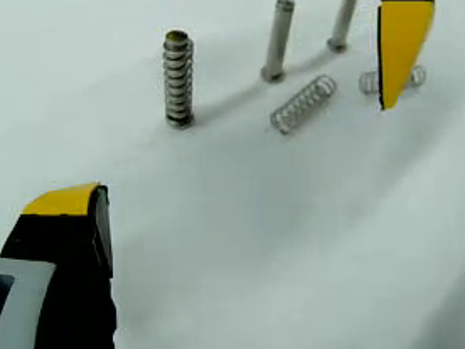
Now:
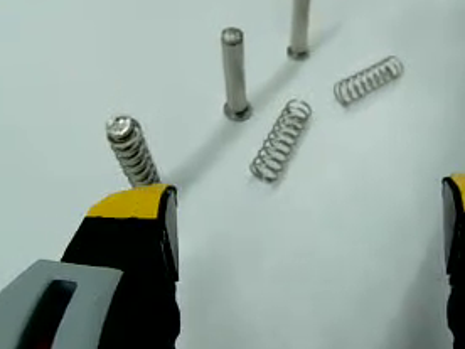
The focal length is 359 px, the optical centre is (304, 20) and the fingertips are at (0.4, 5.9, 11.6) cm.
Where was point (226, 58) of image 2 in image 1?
[276, 24]
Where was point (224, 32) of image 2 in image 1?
[279, 2]
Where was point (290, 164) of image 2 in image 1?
[305, 125]
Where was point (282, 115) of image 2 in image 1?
[309, 85]
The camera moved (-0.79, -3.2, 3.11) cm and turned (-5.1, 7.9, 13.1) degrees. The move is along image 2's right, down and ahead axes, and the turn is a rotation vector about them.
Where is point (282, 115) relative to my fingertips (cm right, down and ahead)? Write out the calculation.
Same point in image 1: (309, 85)
Lens distortion: small
With the camera's turn undone = (309, 85) rotated by (5.1, -7.9, -13.1) degrees = (271, 56)
Parallax in y = 56 - 115 = -59 px
Pixels from centre = 56 - 20 = 36 px
Depth = (focal length * move down - pixels from centre * move ahead) / parallax = (359 * (-3.2) - 36 * 3.11) / (-59) = (-1148.8 - 111.96) / (-59) = -1260.76 / (-59) = 21.4 cm
Right of the camera ≈ -1.4 cm
Down from the camera ≈ 5.8 cm
Offset = (right, down, depth) - fingertips = (-1.4, 5.8, 21.4) - (0.4, 5.9, 11.6) = (-1.8, -0.1, 9.8) cm
Between the fingers? no
